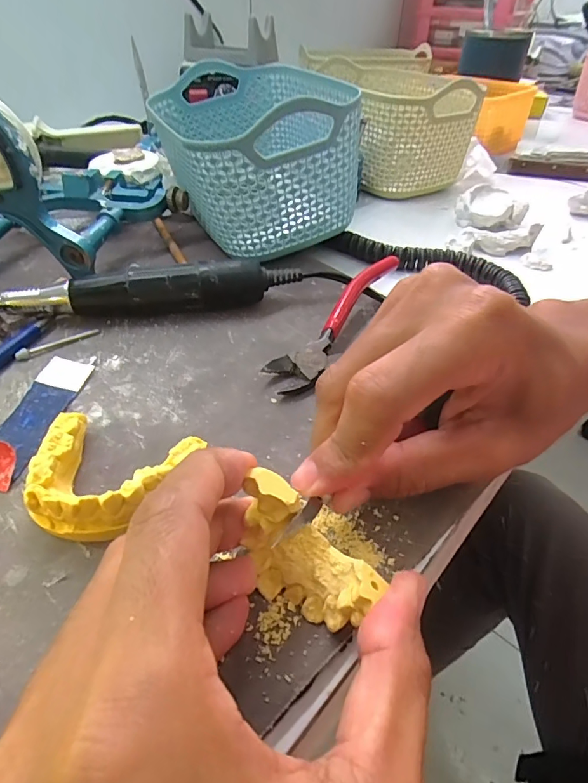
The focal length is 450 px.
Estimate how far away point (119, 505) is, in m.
0.15
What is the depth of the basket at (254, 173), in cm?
33.0
